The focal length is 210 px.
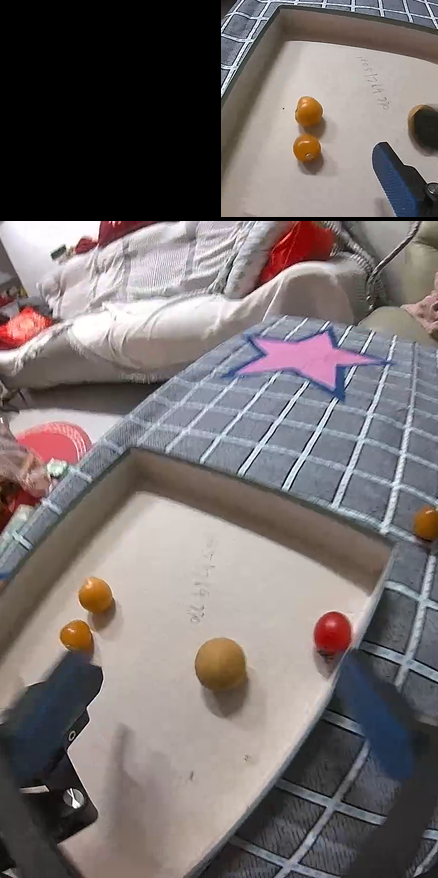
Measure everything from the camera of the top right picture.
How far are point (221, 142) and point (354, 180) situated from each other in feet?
0.346

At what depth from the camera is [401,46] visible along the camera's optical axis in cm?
21.7

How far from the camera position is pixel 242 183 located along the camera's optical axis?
147 mm

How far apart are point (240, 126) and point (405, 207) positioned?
142 mm

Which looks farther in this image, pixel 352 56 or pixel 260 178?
pixel 352 56

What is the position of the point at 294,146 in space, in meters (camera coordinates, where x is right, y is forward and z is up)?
(-0.025, 0.151, -0.028)

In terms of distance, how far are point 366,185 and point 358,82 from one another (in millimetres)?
93

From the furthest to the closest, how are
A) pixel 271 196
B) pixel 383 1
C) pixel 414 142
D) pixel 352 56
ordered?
pixel 383 1
pixel 352 56
pixel 414 142
pixel 271 196

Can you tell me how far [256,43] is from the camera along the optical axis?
0.598ft

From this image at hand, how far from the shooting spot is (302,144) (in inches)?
5.85

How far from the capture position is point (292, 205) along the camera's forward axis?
14.1 cm

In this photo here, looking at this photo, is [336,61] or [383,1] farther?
[383,1]

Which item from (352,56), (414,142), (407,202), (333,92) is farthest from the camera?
(352,56)

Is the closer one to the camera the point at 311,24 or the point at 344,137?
the point at 344,137

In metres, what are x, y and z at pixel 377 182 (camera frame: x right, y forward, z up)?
(0.037, 0.152, -0.056)

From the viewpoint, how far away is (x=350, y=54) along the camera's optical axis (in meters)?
0.216

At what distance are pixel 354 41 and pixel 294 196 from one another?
16.4 centimetres

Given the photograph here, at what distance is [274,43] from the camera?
212 mm

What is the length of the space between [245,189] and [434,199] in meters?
0.129

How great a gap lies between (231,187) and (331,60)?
5.86 inches

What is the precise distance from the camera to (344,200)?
145mm

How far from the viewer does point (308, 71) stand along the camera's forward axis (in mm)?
203

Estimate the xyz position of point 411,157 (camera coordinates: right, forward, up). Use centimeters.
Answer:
(6.7, 16.3, -4.0)
